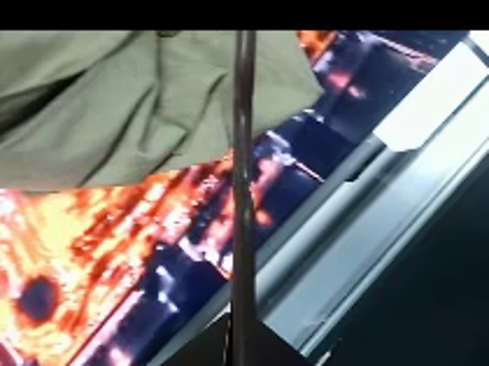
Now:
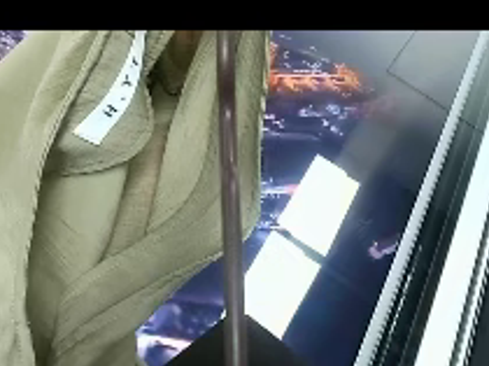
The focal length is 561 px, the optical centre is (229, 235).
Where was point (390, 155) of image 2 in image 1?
out of view
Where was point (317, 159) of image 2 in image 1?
out of view
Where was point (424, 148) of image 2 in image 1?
out of view
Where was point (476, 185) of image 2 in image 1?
out of view
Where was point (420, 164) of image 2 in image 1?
out of view
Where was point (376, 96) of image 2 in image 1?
out of view
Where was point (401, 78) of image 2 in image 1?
out of view
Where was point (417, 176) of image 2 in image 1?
out of view
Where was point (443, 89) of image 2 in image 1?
out of view
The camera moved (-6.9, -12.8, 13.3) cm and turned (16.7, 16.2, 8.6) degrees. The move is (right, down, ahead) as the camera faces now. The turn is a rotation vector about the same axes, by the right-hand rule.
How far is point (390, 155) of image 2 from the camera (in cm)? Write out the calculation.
In image 1: out of view, so can't triangulate
Depth ≈ 51.6 cm
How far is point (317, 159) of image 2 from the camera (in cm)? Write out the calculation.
In image 1: out of view, so can't triangulate
Depth ≈ 48.2 cm
